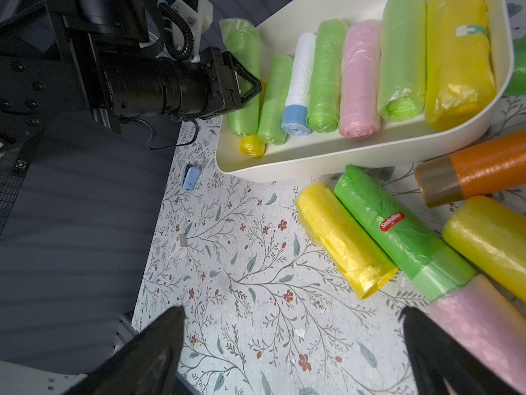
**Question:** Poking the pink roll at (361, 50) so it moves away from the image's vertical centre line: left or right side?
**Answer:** left

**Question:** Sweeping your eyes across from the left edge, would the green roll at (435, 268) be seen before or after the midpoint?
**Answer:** after

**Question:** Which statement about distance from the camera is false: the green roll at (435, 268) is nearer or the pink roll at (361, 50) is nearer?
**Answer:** the pink roll is nearer

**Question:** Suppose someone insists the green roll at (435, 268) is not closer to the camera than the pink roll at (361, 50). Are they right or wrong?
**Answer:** wrong

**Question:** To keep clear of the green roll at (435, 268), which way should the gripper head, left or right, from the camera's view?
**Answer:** left

